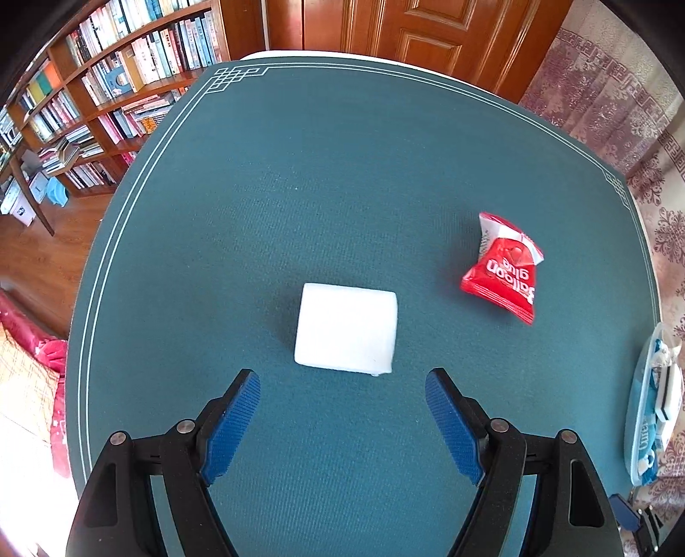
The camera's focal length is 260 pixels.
(1) Roughly how far is the white sponge block near 346,327 from the point at 416,118 in the actual scene in meters? Number only.
Solution: 0.229
(2) In this picture, how far from the camera is the white sponge block near 346,327 in meters? Number only.
Solution: 0.134
(3) Which of the point at 360,263 and the point at 416,118 is at the front, depth-wise?
Solution: point at 360,263
(4) At what distance from the camera does the point at 340,109 appear in meters? Number only.
Solution: 0.213
(5) Is the point at 391,113 less than 0.09 metres away from where the picture was taken? (Y/N)
Solution: N
